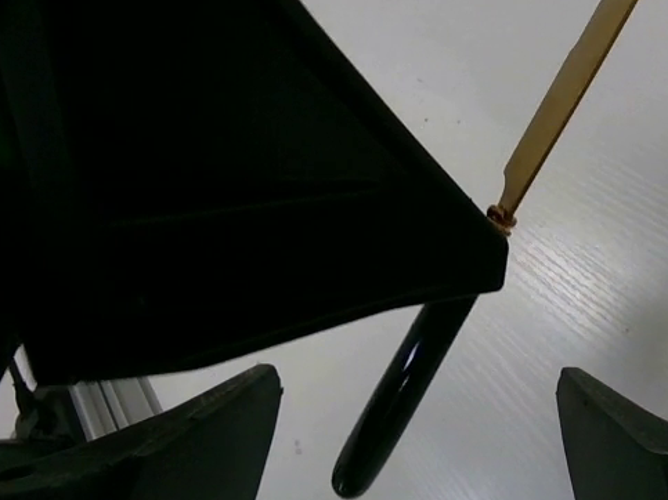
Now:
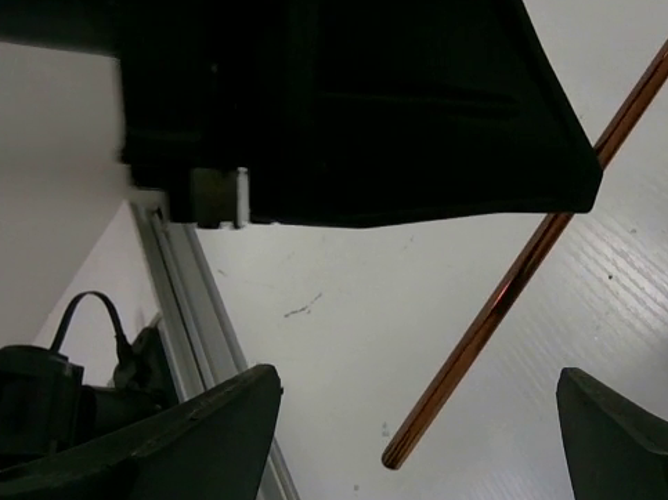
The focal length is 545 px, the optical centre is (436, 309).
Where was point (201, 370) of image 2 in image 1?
[112, 411]
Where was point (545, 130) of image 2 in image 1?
moved
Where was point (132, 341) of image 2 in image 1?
[33, 388]
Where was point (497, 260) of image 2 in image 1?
hidden
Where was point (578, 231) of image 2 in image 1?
hidden
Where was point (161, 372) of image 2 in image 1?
[67, 417]
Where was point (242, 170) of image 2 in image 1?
moved
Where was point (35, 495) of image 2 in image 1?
on the gripper
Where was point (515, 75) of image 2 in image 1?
moved
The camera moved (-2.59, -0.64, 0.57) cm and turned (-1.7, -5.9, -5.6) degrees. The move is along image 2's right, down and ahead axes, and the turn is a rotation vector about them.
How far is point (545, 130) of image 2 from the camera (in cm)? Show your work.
Same point in image 1: it moved, so can't triangulate
Depth by eye ~ 11.9 cm
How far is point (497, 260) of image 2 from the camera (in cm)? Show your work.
Same point in image 1: hidden, so can't triangulate
Depth by eye ~ 30.8 cm
